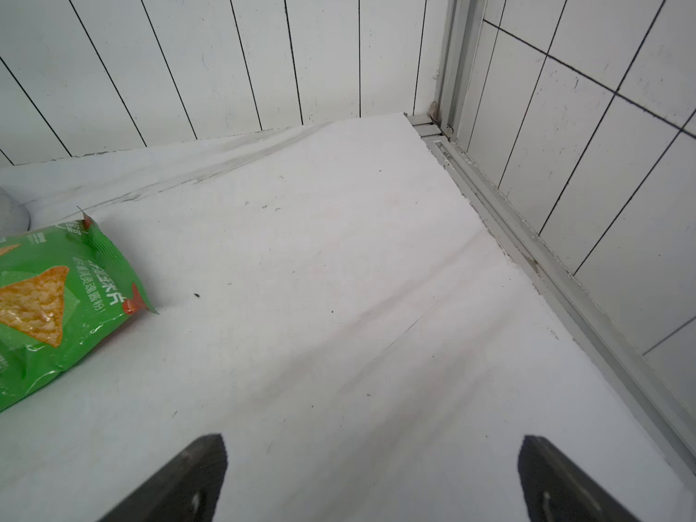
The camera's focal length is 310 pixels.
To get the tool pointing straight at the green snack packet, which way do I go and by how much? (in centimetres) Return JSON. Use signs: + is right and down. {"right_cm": -18.9, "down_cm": -0.3}
